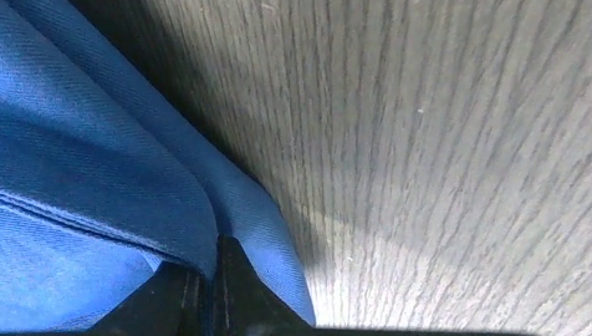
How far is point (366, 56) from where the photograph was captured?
0.098 m

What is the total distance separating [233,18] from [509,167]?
0.059 meters

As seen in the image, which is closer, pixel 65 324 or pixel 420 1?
pixel 420 1

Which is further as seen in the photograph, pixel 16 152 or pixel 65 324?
pixel 65 324

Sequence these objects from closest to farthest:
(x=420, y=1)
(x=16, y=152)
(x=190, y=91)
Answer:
(x=420, y=1) → (x=16, y=152) → (x=190, y=91)

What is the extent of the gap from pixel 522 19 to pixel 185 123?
84 mm

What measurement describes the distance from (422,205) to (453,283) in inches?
1.41

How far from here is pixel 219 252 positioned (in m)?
0.122

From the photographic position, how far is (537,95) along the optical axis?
0.290 ft

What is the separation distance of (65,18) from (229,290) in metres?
0.070

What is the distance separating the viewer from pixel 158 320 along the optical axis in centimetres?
8.1

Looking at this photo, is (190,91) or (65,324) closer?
(190,91)

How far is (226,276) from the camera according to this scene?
4.12 inches

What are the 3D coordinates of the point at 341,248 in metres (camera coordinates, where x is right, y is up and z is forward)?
(0.013, -0.025, 0.171)

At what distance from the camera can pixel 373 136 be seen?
0.382 ft

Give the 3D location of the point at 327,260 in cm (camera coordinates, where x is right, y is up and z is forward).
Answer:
(1.0, -3.1, 18.5)

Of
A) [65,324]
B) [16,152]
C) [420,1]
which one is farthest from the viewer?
[65,324]

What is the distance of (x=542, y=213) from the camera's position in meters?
0.112

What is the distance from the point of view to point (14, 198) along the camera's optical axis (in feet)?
0.338

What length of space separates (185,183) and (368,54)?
5.0 cm

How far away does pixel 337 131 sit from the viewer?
4.78 inches

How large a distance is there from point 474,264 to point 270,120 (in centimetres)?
6.2

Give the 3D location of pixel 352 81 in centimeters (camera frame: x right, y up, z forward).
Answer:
(1.0, 1.6, 10.6)
